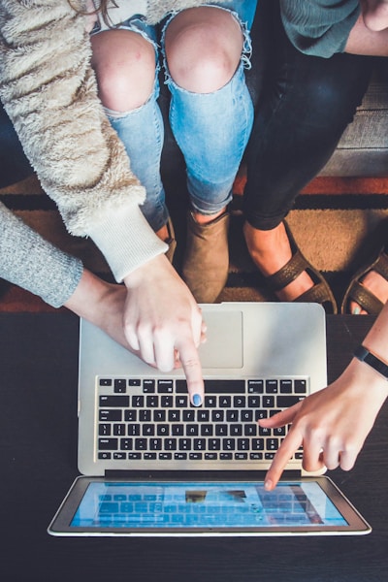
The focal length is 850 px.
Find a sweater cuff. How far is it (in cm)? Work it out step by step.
Pixel: (126, 240)
Edges: (106, 210), (143, 264)
Size in the image = sqrt((143 - 106)**2 + (264 - 210)**2) = 65 px
Actual size ~ 7.8 cm
Distance from the camera = focal length * actual size / size in the image = 850 * 7.8 / 65 = 102.0 cm
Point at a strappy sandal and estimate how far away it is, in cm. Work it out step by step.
Pixel: (295, 272)
Edges: (284, 220), (335, 312)
Size in the image = sqrt((335 - 284)**2 + (312 - 220)**2) = 105 px
Actual size ~ 17.9 cm
Distance from the camera = focal length * actual size / size in the image = 850 * 17.9 / 105 = 144.9 cm
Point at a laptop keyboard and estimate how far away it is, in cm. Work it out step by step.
Pixel: (189, 425)
Edges: (98, 423), (306, 394)
Size in the image = sqrt((306 - 98)**2 + (423 - 394)**2) = 210 px
Actual size ~ 26.4 cm
Distance from the camera = focal length * actual size / size in the image = 850 * 26.4 / 210 = 106.9 cm
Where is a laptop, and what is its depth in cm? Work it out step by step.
Pixel: (205, 441)
Edges: (48, 529), (324, 386)
Size in the image = sqrt((324 - 48)**2 + (529 - 386)**2) = 311 px
Actual size ~ 39.0 cm
Distance from the camera = focal length * actual size / size in the image = 850 * 39.0 / 311 = 106.6 cm
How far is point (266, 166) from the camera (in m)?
1.267
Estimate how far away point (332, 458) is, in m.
0.993
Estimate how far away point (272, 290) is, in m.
1.489
